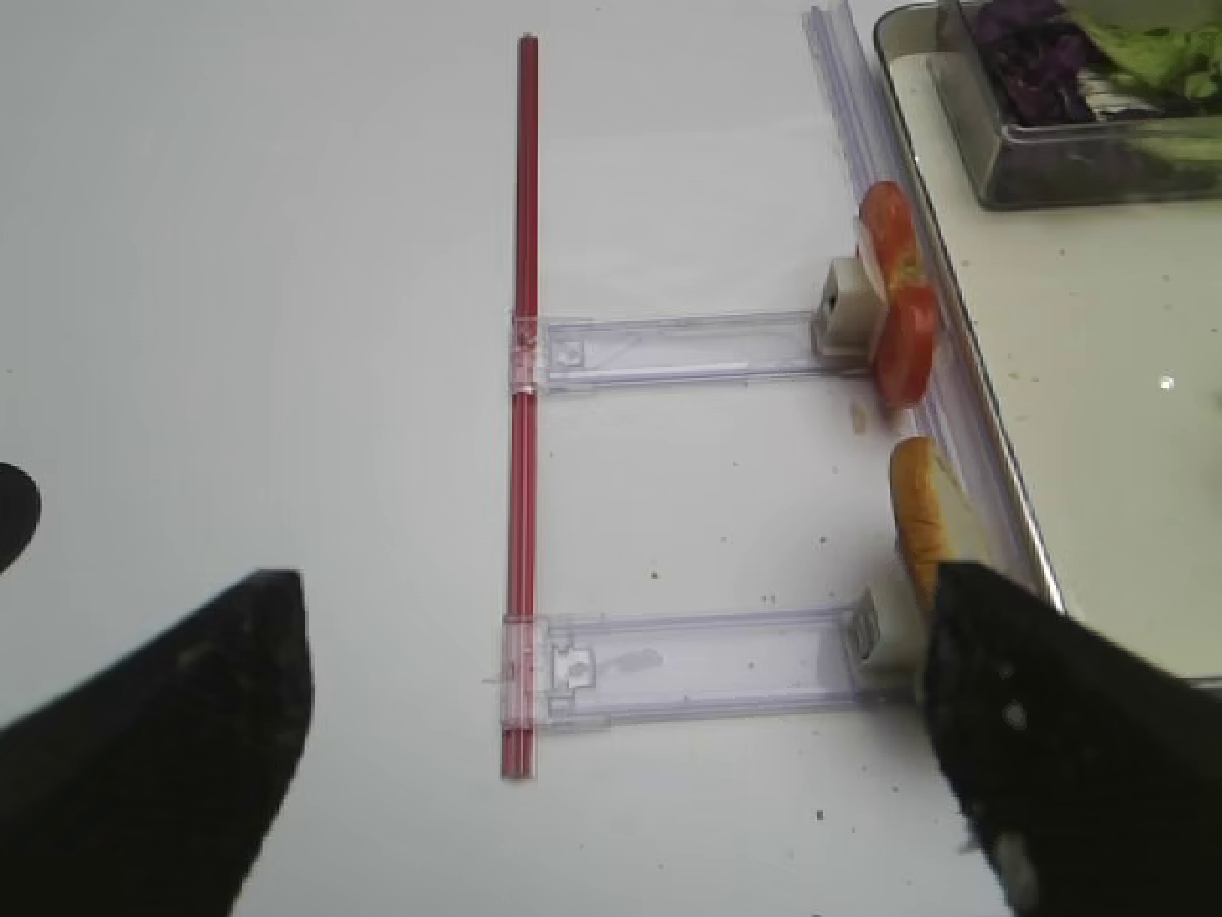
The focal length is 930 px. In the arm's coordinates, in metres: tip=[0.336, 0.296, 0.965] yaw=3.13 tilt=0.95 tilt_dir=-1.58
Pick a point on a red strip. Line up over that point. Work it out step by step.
Red strip: pixel (524, 440)
Spot straight below the gripper: (613, 870)
Error right in the image ≈ -0.035 m
Error up in the image ≈ 0.161 m
Image right, in the arm's axes = (cos(yaw), sin(yaw)) = (cos(3.13), sin(3.13)) = (-1.000, 0.012)
Image up, in the arm's axes = (-sin(yaw), cos(yaw)) = (-0.012, -1.000)
Move = error right * image right + error up * image up = -0.035 * (-1.000, 0.012) + 0.161 * (-0.012, -1.000) = (0.033, -0.161) m
Target = tip + move = (0.336, 0.296) + (0.033, -0.161) = (0.369, 0.135) m
Length of the move = sqrt(0.033^2 + (-0.161)^2) = 0.164 m
Lined up before moving (within 0.02 m)? 0.164 >= 0.02, so no
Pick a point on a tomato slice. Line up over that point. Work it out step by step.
Tomato slice: pixel (909, 329)
Spot straight below the gripper: (613, 870)
Error right in the image ≈ 0.109 m
Error up in the image ≈ 0.168 m
Image right, in the arm's axes = (cos(yaw), sin(yaw)) = (cos(3.13), sin(3.13)) = (-1.000, 0.012)
Image up, in the arm's axes = (-sin(yaw), cos(yaw)) = (-0.012, -1.000)
Move = error right * image right + error up * image up = 0.109 * (-1.000, 0.012) + 0.168 * (-0.012, -1.000) = (-0.111, -0.167) m
Target = tip + move = (0.336, 0.296) + (-0.111, -0.167) = (0.225, 0.129) m
Length of the move = sqrt((-0.111)^2 + (-0.167)^2) = 0.201 m
Lined up before moving (within 0.02 m)? 0.201 >= 0.02, so no
